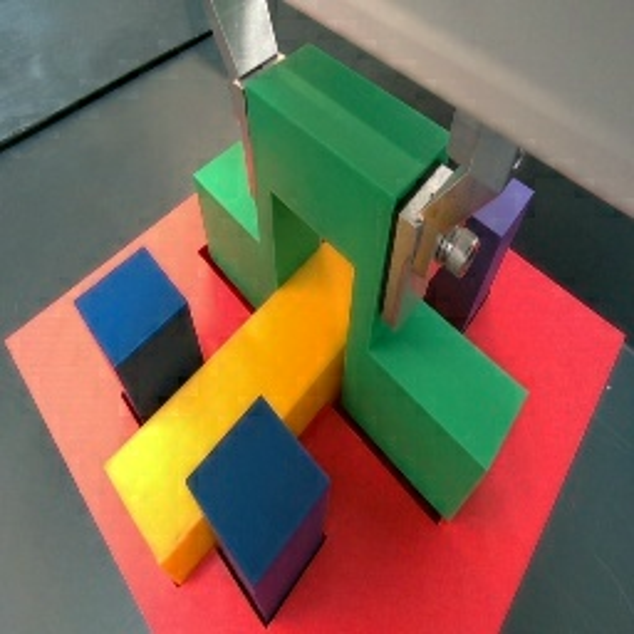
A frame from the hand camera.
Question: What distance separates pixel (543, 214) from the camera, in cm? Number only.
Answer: 27.1

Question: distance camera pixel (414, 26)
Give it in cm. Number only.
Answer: 7.3

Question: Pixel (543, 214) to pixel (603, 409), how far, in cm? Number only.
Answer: 10.5

